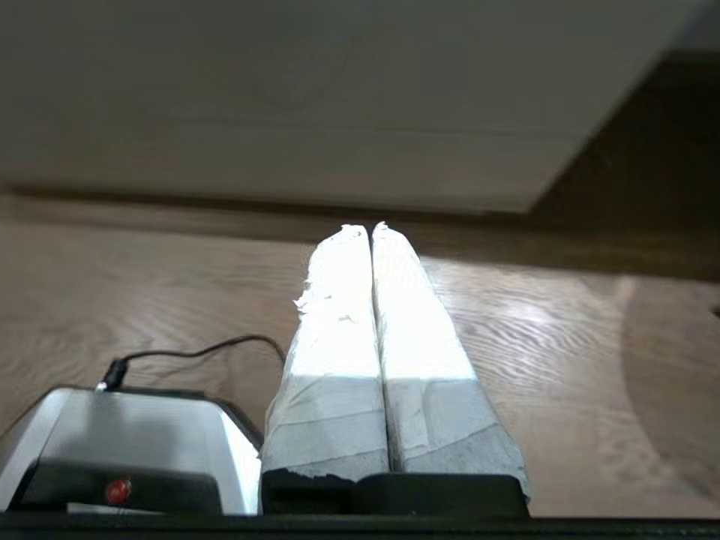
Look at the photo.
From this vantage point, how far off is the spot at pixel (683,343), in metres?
0.849 m
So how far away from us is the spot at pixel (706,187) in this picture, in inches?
35.8 in
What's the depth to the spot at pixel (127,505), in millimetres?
570 mm
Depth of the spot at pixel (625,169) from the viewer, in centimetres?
92.8 cm
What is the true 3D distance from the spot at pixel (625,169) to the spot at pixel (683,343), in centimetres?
32.7 cm
